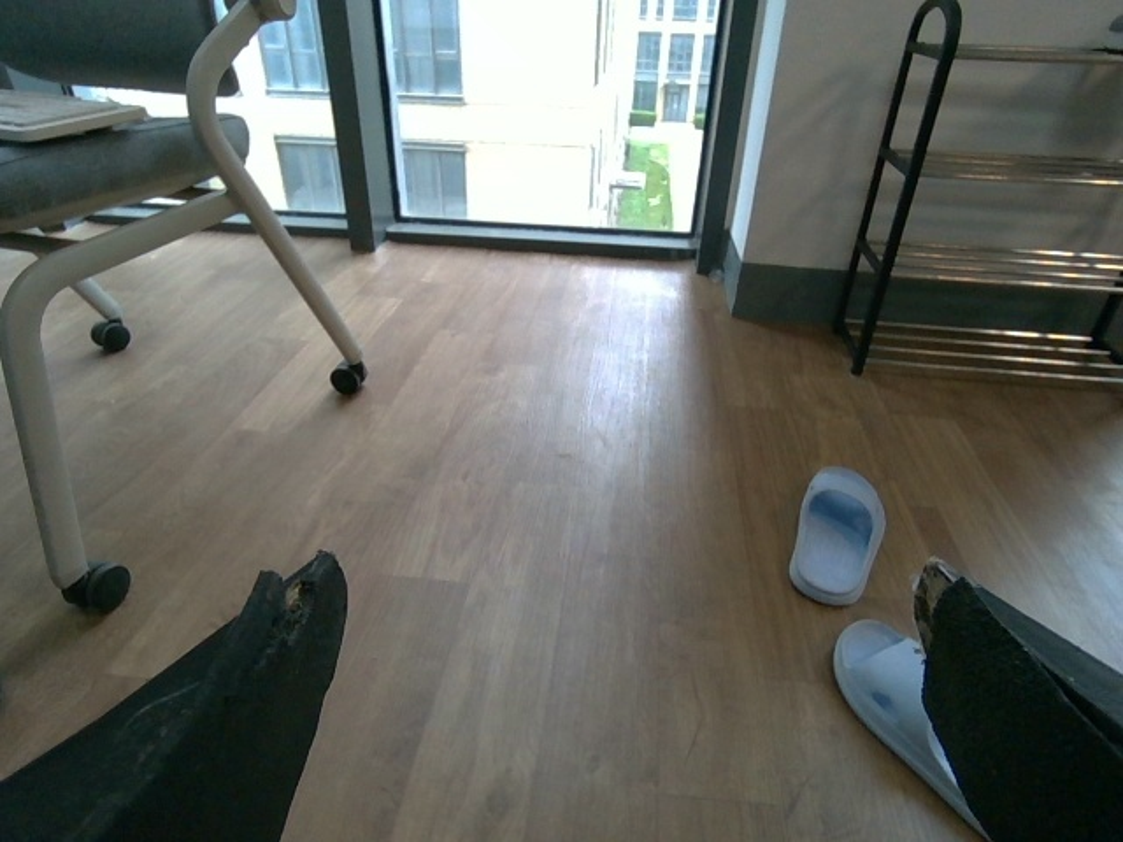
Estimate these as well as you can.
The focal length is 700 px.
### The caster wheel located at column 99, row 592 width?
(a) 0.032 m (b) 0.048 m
b

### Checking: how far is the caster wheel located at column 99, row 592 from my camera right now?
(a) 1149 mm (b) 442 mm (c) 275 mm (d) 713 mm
d

